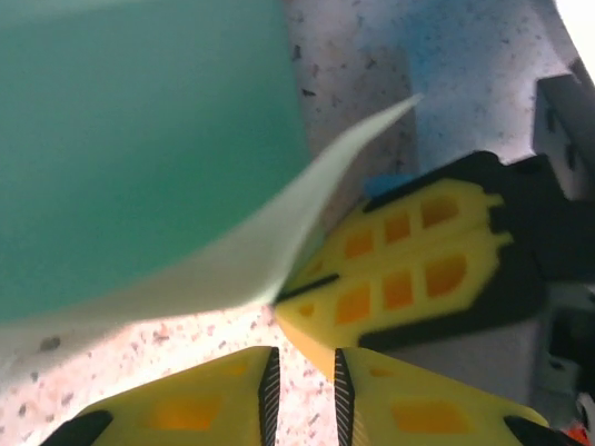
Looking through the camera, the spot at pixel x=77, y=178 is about 78mm away.
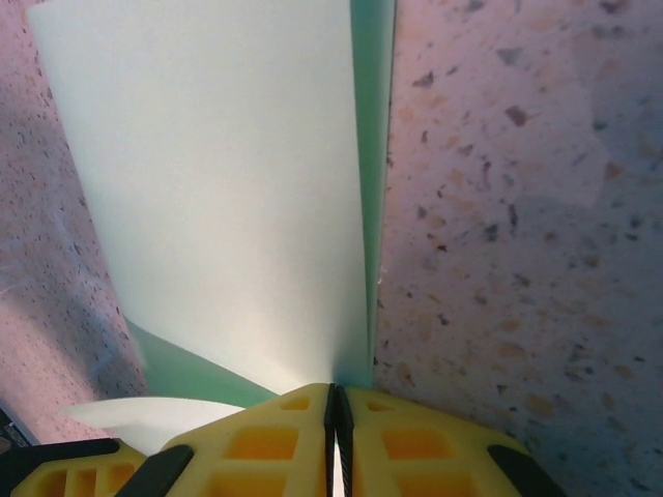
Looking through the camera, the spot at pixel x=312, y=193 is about 76mm away.
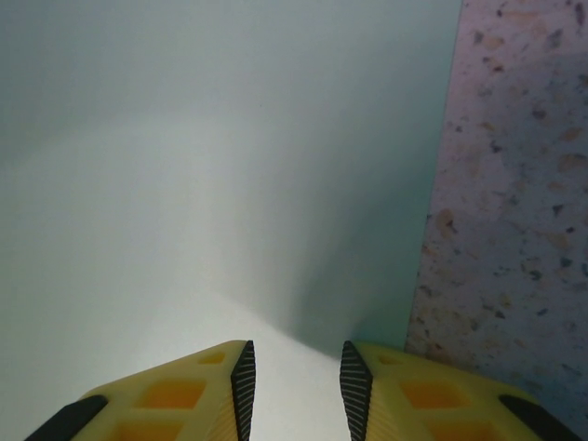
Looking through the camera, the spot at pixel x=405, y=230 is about 77mm away.
